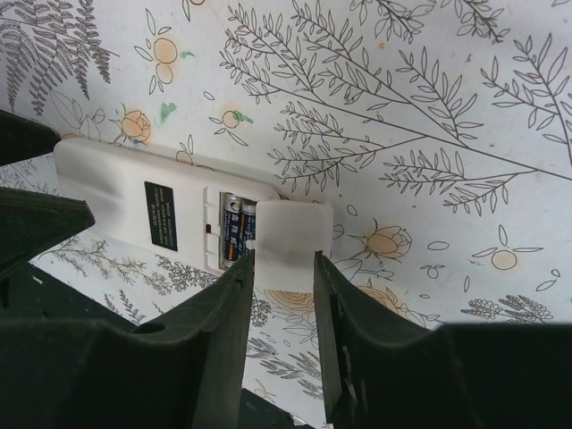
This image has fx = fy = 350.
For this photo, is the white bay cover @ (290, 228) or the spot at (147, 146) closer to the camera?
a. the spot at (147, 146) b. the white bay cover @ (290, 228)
b
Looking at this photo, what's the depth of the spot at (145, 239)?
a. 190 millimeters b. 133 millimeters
a
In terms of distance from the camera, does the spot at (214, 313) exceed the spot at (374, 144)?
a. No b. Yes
a
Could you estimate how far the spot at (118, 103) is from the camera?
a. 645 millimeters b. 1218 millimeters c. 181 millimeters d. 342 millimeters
c
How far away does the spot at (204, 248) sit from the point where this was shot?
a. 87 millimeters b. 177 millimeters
b
